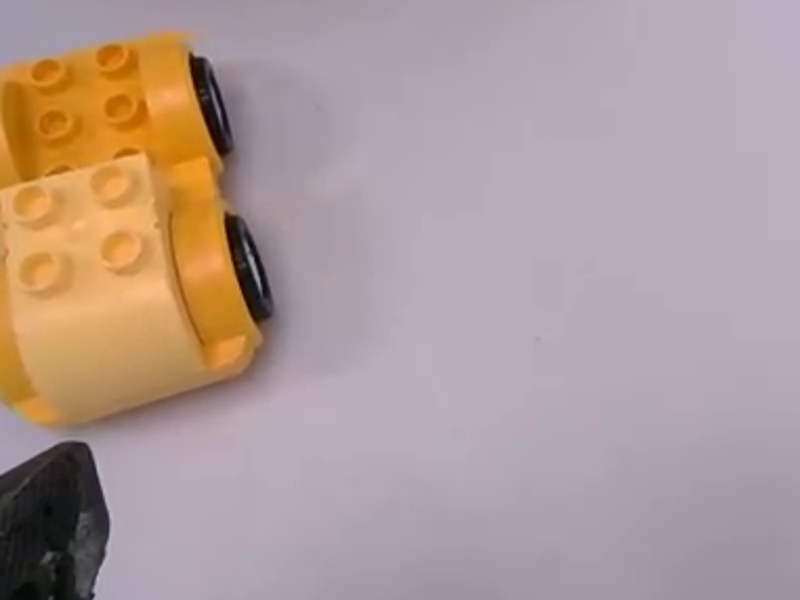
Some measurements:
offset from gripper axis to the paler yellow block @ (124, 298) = 79 millimeters to the left and 22 millimeters down
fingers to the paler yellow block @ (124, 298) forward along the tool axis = 71 millimeters
